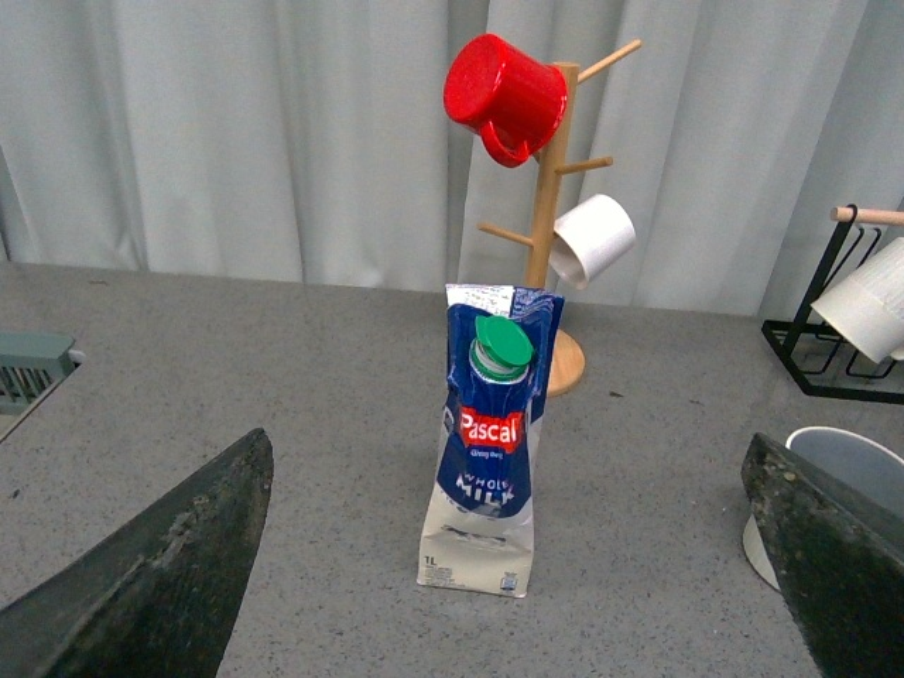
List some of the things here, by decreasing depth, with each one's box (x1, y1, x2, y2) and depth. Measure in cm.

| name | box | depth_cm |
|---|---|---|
| black metal mug rack | [761, 205, 904, 404] | 63.3 |
| wooden mug tree | [477, 40, 643, 397] | 58.3 |
| gray-green plastic object | [0, 332, 75, 415] | 55.4 |
| white mug | [812, 237, 904, 363] | 51.9 |
| white mug | [549, 195, 636, 290] | 51.2 |
| red mug | [444, 34, 568, 167] | 40.5 |
| white mug | [743, 427, 904, 589] | 38.2 |
| blue and white carton | [418, 285, 564, 597] | 32.7 |

